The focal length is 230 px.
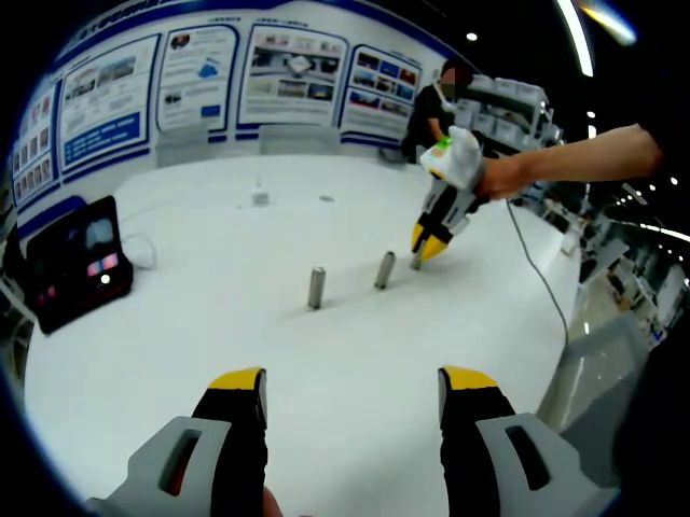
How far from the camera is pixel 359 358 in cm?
22.3

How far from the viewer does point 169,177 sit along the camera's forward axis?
58.3cm

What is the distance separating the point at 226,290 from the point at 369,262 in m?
0.217

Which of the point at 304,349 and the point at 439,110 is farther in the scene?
the point at 439,110

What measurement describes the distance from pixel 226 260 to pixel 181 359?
0.556 ft

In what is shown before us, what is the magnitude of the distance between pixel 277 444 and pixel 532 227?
124.4 centimetres

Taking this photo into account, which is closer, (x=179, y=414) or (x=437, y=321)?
(x=179, y=414)

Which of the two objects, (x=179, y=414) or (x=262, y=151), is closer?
(x=179, y=414)

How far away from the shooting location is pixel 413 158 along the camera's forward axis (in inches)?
57.69

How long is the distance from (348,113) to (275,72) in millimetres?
877

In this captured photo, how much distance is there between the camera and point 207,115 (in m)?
1.357

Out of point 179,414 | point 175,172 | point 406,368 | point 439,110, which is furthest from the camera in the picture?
point 439,110

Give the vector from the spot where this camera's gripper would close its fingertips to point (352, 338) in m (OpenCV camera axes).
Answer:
(0.000, 0.023, 0.126)

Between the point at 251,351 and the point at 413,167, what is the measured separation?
52.26 inches

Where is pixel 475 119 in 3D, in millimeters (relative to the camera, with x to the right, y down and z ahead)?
(1490, -1696, 1979)

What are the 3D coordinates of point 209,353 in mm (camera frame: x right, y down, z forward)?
(-140, 91, 188)

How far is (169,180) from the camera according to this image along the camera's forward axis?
55.8 cm

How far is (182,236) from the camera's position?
0.329m

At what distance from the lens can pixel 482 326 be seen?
0.927ft

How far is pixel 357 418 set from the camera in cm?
16.9

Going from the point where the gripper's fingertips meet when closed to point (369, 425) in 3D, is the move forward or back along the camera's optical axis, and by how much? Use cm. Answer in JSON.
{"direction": "forward", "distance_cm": 4.8}

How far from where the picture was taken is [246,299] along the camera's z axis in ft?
0.838

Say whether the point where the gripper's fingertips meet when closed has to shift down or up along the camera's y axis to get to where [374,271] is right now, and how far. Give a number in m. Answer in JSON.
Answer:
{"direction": "up", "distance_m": 0.046}

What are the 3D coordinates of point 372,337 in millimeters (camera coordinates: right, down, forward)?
(27, 83, 247)

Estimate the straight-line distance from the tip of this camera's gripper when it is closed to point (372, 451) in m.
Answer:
0.104

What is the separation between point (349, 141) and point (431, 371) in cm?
244.7

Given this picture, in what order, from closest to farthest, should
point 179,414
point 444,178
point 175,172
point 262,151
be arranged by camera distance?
1. point 179,414
2. point 444,178
3. point 175,172
4. point 262,151
